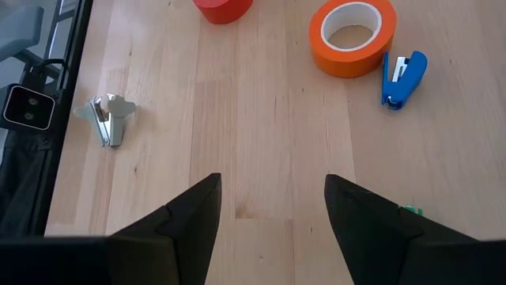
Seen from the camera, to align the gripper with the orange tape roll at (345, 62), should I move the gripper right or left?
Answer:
right
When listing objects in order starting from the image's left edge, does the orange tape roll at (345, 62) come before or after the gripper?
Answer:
after
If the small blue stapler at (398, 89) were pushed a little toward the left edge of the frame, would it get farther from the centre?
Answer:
no
